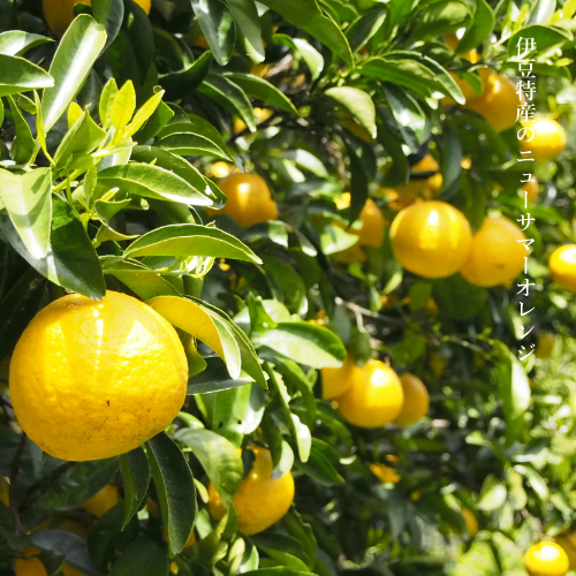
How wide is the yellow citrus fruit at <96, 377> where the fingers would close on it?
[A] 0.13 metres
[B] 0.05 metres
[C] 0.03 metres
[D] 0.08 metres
[D] 0.08 metres
